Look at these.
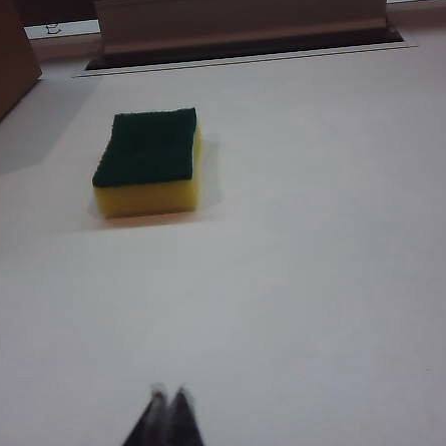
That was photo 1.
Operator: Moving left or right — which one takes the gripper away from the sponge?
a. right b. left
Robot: a
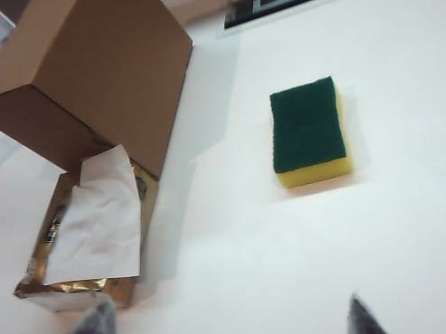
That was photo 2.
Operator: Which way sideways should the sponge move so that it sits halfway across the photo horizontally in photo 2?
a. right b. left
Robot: b
